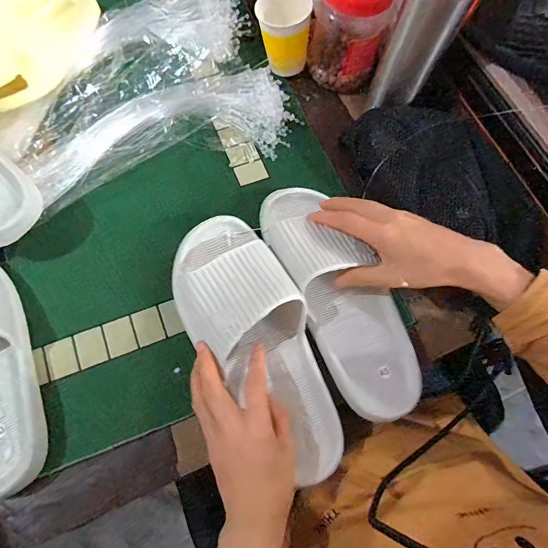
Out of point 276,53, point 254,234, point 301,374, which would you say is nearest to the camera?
point 301,374

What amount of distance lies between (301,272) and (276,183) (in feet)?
0.52

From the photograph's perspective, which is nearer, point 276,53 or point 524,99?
point 524,99

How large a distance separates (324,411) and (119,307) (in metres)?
0.25

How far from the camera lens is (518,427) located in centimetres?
96.1

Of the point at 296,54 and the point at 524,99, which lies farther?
the point at 296,54

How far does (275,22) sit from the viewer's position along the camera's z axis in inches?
19.09

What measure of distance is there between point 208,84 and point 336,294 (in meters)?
0.32

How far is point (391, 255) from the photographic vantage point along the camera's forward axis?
0.37 meters

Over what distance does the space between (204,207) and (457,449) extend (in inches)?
15.69

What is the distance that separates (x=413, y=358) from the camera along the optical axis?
397 mm

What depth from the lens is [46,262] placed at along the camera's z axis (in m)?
0.44

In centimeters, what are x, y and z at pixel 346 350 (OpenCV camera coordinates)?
(7.8, 8.1, 40.8)

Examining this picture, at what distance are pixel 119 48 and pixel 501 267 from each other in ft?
1.74

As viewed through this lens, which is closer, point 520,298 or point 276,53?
point 520,298

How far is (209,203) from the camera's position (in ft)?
1.57

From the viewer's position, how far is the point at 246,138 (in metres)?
0.50

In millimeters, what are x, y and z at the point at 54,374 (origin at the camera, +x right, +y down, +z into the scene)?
(-227, 104, 395)

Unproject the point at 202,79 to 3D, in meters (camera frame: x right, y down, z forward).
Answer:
(-0.094, -0.255, 0.502)

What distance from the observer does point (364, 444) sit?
0.41m

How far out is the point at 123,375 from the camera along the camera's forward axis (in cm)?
40.3

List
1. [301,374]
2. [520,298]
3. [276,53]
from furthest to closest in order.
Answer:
[276,53], [301,374], [520,298]

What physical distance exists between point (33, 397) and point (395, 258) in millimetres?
381
